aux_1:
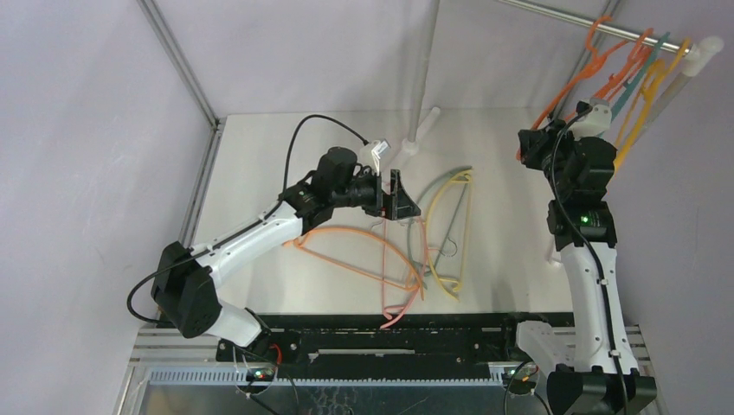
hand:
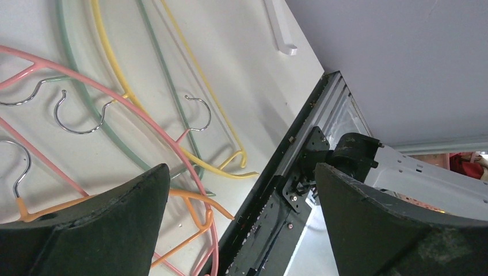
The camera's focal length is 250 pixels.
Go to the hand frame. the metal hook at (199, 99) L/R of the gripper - left
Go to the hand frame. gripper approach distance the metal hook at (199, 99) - 20.2 cm
